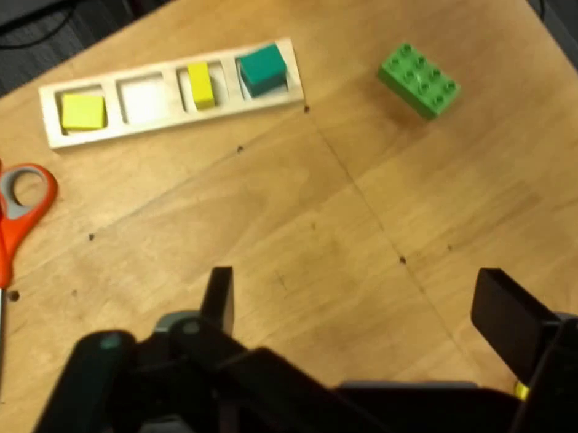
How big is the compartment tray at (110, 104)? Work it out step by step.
Actual size ≈ 21.5 cm
Edges: (43, 119), (299, 69)
Size in the image = √((299 − 43)² + (119 − 69)²) = 261 px
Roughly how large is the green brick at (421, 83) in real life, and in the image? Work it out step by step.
Actual size ≈ 6.5 cm
Edges: (390, 55), (447, 107)
Size in the image = √((447 − 390)² + (107 − 55)²) = 77 px
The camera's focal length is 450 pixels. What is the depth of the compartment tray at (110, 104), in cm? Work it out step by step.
Depth = focal length × actual size / size in the image = 450 × 21.5 / 261 = 37.1 cm
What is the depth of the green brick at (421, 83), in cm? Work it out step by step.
Depth = focal length × actual size / size in the image = 450 × 6.5 / 77 = 38.0 cm
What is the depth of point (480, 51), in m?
0.400
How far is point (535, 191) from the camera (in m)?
0.387
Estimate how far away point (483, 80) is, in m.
0.397
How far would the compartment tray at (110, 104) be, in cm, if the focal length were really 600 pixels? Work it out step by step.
Depth = focal length × actual size / size in the image = 600 × 21.5 / 261 = 49.4 cm
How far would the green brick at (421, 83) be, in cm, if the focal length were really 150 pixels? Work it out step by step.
Depth = focal length × actual size / size in the image = 150 × 6.5 / 77 = 12.7 cm
